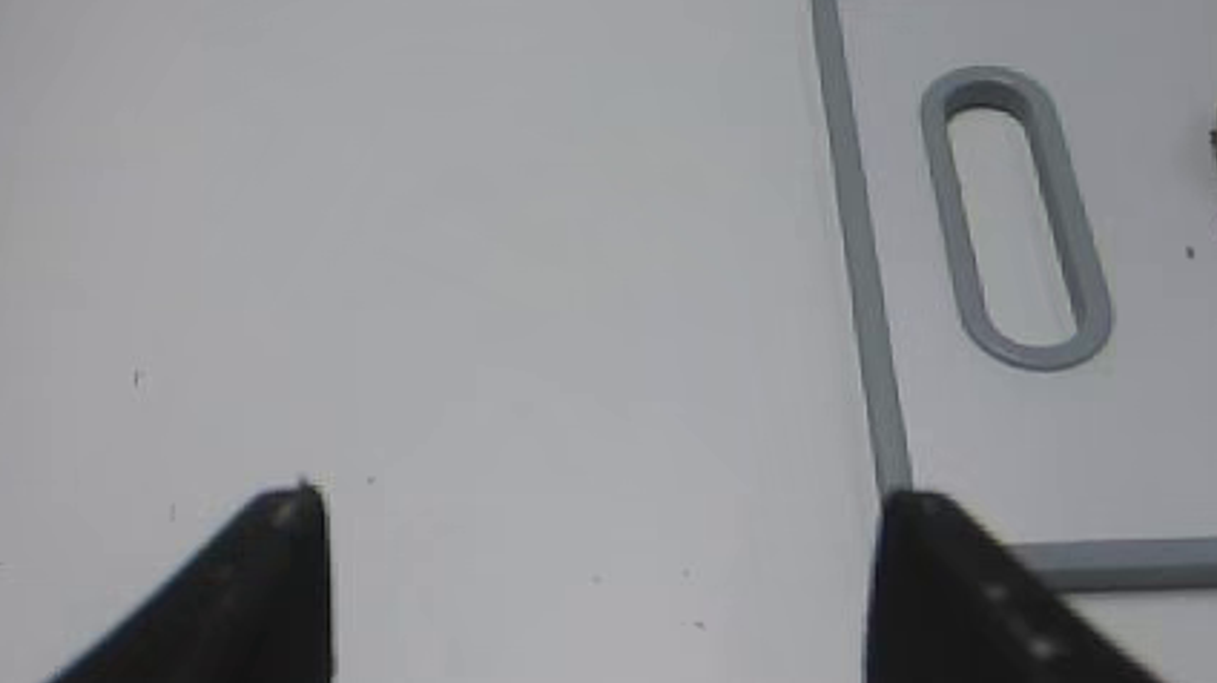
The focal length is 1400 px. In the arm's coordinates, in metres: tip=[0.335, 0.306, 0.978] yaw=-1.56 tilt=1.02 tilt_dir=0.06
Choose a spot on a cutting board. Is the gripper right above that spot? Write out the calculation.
Cutting board: at (1181, 380)
Going straight down, the gripper lands: below the picture
Gap right in the picture ≈ 0.137 m
Gap up in the picture ≈ 0.147 m
Picture right, in the arm's axes = (cos(yaw), sin(yaw)) = (cos(-1.56), sin(-1.56)) = (0.011, -1.000)
Picture up, in the arm's axes = (-sin(yaw), cos(yaw)) = (1.000, 0.011)
Move = gap right × picture right + gap up × picture up = 0.137 × (0.011, -1.000) + 0.147 × (1.000, 0.011) = (0.149, -0.135) m
New position = tip + move = (0.335, 0.306) + (0.149, -0.135) = (0.484, 0.171) m
Distance to move = √(0.149² + (-0.135)²) = 0.201 m
Lined up (within 0.02 m)? 0.201 ≥ 0.02, so no
